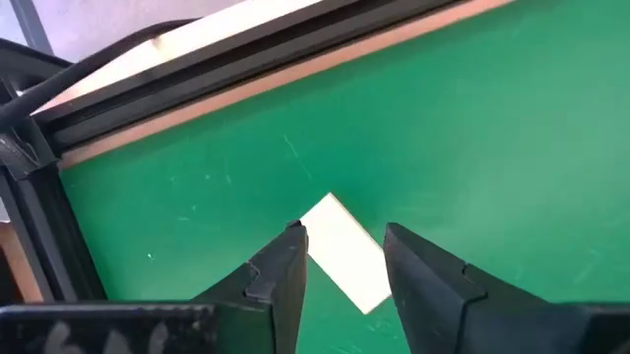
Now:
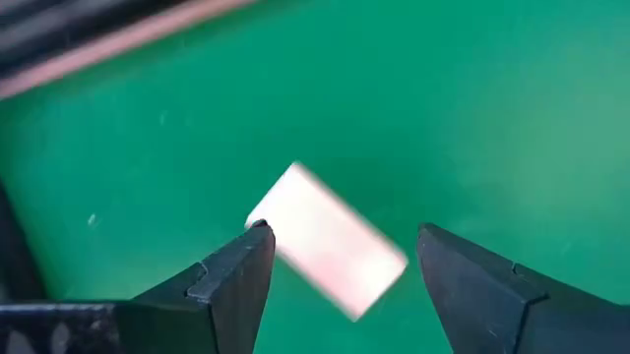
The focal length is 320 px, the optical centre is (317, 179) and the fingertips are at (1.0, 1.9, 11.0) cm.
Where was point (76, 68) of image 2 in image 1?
[138, 138]
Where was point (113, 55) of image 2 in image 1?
[166, 128]
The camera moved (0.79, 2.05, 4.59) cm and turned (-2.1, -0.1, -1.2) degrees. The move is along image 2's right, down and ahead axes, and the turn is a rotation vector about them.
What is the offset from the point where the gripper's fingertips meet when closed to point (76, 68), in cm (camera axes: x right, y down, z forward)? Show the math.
Match in image 1: (138, 138)
Lens distortion: small
With the camera's turn undone = (138, 138) rotated by (2.1, 0.1, 1.2) degrees = (139, 122)
Disparity in x = 139 - 76 = 63 px
Pixels from centre = 139 - 317 = -178 px
Depth = (focal length * move right - pixels from centre * move ahead) / disparity = (320 * 0.79 - (-178) * 4.59) / 63 = (252.8 - (-817.02)) / 63 = 1069.82 / 63 = 17.0 cm
Right of the camera: about -13.0 cm
Down from the camera: about -6.0 cm
From the fingertips = (right, down, depth) - fingertips = (-13.0, -6.0, 17.0) - (1.0, 1.9, 11.0) = (-14.0, -7.9, 6.0) cm
Would the fingertips close on that exact spot? no
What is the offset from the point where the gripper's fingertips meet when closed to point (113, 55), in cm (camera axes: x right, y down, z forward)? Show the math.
Match in image 1: (166, 128)
Lens distortion: small
With the camera's turn undone = (166, 128) rotated by (2.1, 0.1, 1.2) degrees = (167, 113)
Disparity in y = 113 - 55 = 58 px
Pixels from centre = 113 - 179 = -66 px
Depth = (focal length * move down - pixels from centre * move ahead) / disparity = (320 * 2.05 - (-66) * 4.59) / 58 = (656 - (-302.94)) / 58 = 958.94 / 58 = 16.5 cm
Right of the camera: about -10.7 cm
Down from the camera: about -6.5 cm
From the fingertips = (right, down, depth) - fingertips = (-10.7, -6.5, 16.5) - (1.0, 1.9, 11.0) = (-11.7, -8.4, 5.5) cm
Would the fingertips close on that exact spot? no
